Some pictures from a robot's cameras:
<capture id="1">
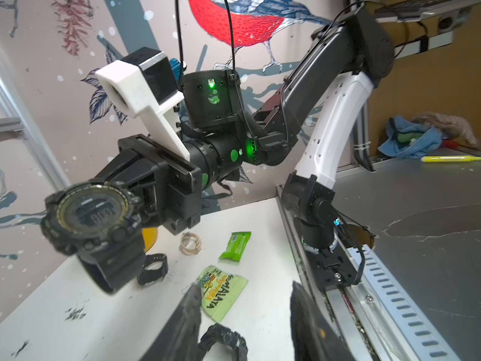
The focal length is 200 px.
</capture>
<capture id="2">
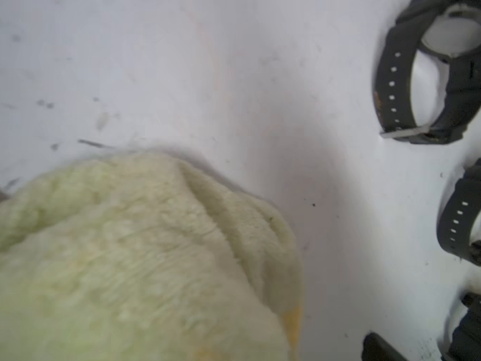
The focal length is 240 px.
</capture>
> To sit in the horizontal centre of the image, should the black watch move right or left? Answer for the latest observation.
Left.
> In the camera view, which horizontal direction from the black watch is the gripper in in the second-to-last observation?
Right.
